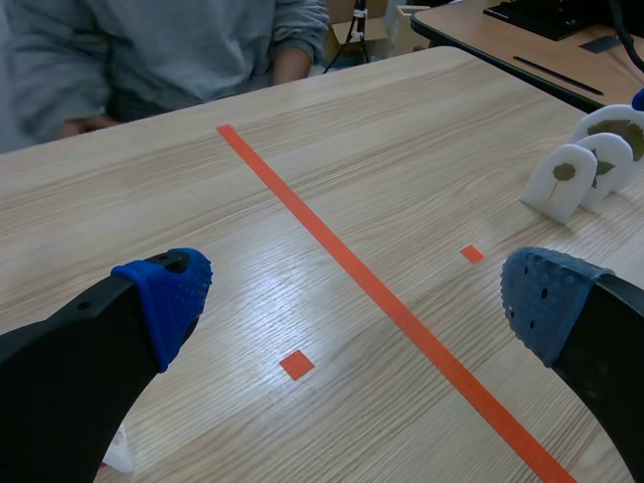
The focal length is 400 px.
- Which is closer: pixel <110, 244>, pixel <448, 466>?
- Pixel <448, 466> is the nearer one.
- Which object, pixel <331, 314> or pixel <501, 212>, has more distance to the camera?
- The farther one is pixel <501, 212>.
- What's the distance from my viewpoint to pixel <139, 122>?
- Somewhere near 50.0 cm.
